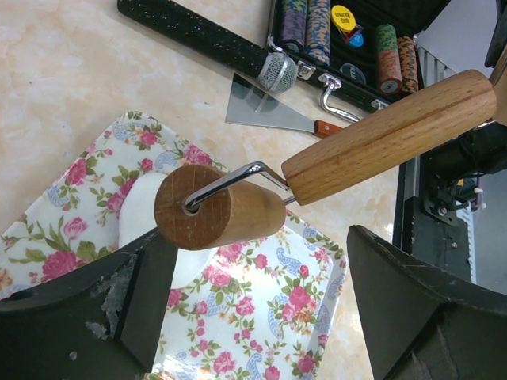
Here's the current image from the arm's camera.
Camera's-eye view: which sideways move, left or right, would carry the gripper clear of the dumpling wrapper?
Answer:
right
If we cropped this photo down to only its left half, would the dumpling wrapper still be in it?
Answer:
yes
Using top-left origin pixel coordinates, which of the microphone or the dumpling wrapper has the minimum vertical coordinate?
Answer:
the microphone
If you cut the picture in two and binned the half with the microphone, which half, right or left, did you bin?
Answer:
left
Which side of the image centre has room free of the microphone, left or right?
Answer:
right
